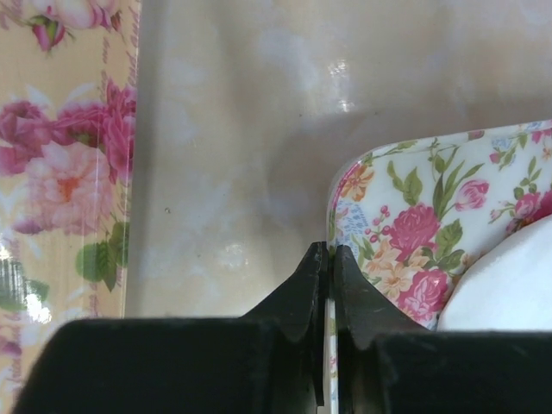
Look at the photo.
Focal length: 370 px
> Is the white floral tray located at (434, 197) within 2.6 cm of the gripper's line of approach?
No.
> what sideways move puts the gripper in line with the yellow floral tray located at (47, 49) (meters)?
Just about 0.081 m left.
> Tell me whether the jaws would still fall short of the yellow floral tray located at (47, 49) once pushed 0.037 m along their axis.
No.
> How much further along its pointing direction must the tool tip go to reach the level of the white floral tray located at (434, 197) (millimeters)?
Around 23 mm forward.
